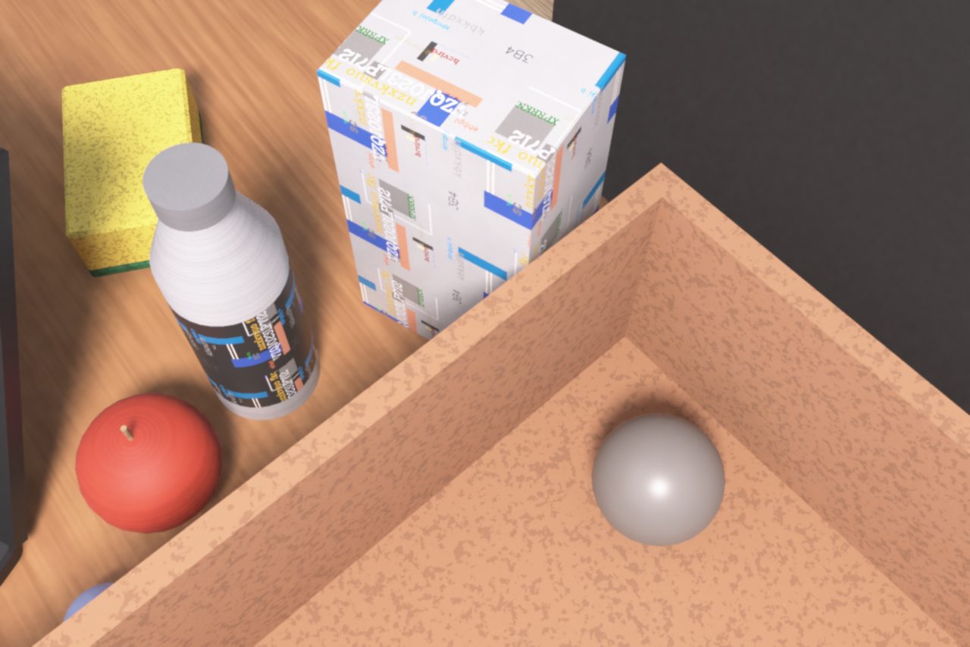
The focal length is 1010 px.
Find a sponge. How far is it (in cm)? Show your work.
Location: (117, 161)
Opposite edges: (131, 76), (137, 269)
Span in pixels = √((137 - 131)² + (269 - 76)²) = 193 px
Actual span ≈ 10.4 cm
Depth = focal length · actual span / span in pixels = 1010 · 10.4 / 193 = 54.4 cm
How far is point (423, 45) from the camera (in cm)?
37.0
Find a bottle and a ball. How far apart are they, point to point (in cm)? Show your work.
Bottle: pixel (229, 284), depth ≈ 38.2 cm
Ball: pixel (658, 479), depth ≈ 40.8 cm
Gap in the image plane ≈ 18.4 cm
Depth gap = 40.8 - 38.2 = 2.6 cm
Total distance = √(gap in the image plane² + depth gap²) = √(18.4² + 2.6²) = 18.6 cm
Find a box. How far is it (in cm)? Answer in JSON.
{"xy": [463, 148], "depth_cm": 35.2}
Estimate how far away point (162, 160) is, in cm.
36.0
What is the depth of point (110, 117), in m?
0.521
